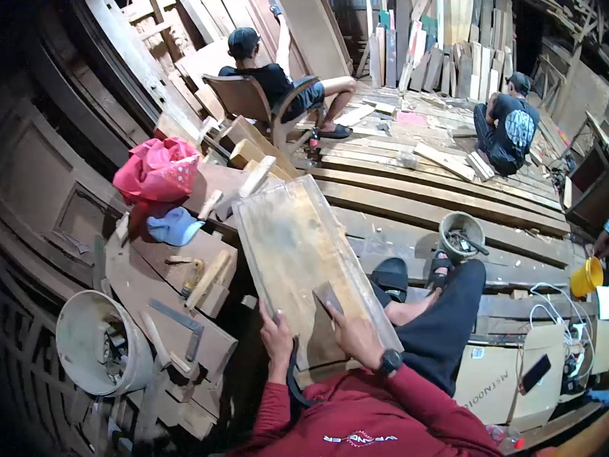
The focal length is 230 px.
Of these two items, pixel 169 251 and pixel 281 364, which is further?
pixel 169 251

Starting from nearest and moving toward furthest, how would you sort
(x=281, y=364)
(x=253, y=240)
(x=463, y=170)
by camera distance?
1. (x=281, y=364)
2. (x=253, y=240)
3. (x=463, y=170)

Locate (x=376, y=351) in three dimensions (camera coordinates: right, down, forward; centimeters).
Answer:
(14.1, 24.9, 40.8)

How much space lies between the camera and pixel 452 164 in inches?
58.05

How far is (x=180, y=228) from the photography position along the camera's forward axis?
0.744 m

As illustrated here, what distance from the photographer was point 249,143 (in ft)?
3.823

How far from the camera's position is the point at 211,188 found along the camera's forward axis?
847 mm

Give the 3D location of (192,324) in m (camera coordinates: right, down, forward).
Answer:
(-0.323, 0.275, 0.574)

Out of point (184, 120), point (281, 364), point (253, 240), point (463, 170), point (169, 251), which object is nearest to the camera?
point (281, 364)

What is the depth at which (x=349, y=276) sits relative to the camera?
59.1 centimetres

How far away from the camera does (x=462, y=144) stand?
181.0 cm

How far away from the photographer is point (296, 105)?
1.441 meters

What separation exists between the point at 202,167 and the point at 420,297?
1053mm

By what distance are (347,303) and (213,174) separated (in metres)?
0.719

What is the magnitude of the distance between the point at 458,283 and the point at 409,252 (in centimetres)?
82.4

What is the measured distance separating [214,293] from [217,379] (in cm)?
36.1

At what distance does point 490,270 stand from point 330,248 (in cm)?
124.0

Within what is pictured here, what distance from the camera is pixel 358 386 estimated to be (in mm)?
427

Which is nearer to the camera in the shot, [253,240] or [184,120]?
[253,240]

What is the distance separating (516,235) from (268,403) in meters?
1.829

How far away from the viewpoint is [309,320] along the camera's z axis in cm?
54.5

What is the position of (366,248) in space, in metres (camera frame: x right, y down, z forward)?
(0.380, 0.123, 1.404)

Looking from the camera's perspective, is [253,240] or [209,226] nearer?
[253,240]
